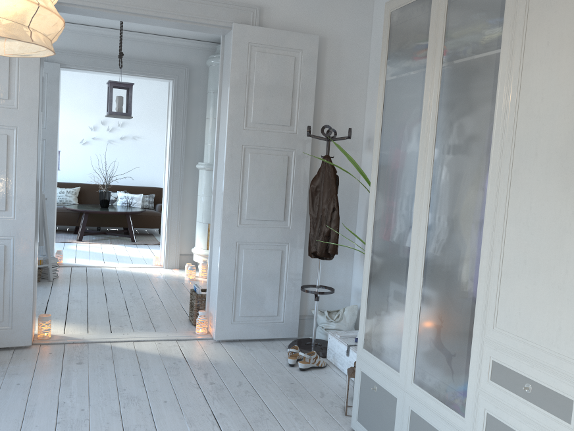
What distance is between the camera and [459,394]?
399 centimetres

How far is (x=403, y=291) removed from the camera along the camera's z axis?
16.0 ft

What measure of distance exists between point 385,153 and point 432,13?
3083 millimetres

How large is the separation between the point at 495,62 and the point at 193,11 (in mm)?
2412

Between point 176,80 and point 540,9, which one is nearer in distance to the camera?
point 540,9

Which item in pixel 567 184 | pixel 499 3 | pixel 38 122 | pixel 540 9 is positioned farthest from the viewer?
pixel 499 3

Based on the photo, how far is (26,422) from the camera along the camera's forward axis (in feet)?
9.42

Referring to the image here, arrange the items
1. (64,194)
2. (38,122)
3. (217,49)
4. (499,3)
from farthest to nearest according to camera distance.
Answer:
(64,194) → (217,49) → (499,3) → (38,122)

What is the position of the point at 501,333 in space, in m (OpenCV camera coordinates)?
(0.74, 0.40, 2.00)

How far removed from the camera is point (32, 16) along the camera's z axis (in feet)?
4.62

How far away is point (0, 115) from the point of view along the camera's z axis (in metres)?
3.73

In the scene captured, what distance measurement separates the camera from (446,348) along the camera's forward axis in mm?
4306

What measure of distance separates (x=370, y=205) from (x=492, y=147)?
94 cm

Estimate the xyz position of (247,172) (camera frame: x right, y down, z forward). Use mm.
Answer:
(-291, -315, 4334)

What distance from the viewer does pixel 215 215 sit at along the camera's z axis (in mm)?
4552

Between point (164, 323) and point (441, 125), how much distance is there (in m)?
2.81

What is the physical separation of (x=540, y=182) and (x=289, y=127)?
272 centimetres

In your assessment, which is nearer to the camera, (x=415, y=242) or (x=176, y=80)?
(x=415, y=242)

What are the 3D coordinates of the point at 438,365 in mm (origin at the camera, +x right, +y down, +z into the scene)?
(1104, 1090, 4249)

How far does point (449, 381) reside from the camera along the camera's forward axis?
408 centimetres

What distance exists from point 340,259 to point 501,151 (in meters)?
2.78

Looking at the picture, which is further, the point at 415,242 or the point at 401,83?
the point at 401,83

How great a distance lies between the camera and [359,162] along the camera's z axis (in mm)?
4711
